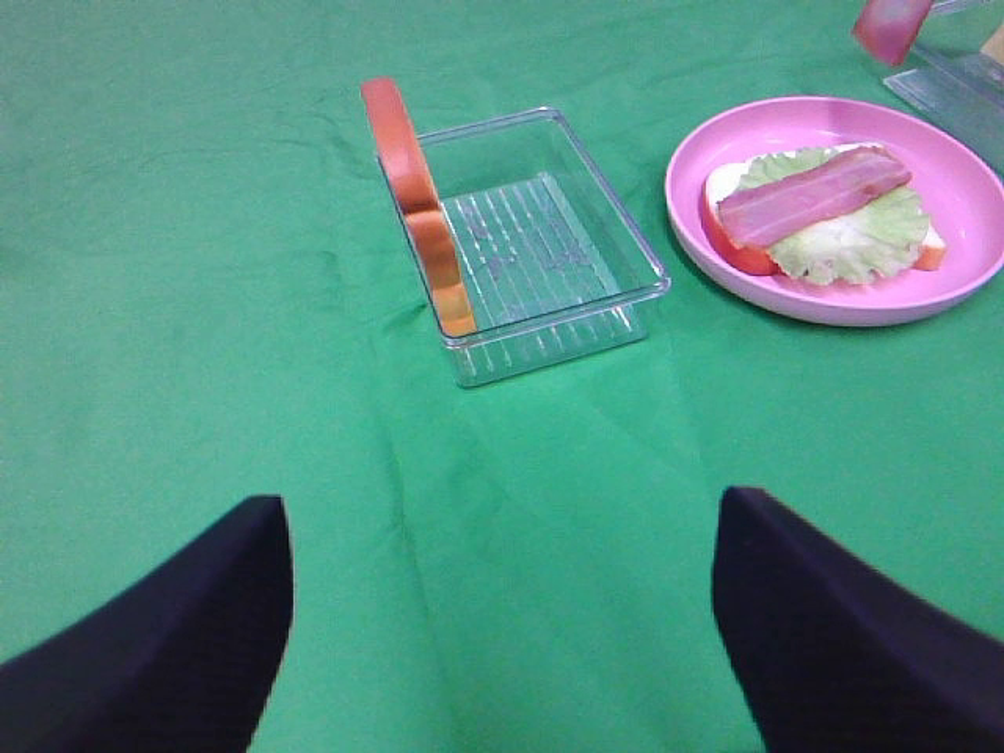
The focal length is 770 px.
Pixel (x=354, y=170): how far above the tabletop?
0.000 meters.
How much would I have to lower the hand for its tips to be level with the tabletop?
0.243 meters.
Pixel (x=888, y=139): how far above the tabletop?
0.020 meters.
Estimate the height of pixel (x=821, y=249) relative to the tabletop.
0.027 meters.
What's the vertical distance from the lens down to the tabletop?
0.355 meters.
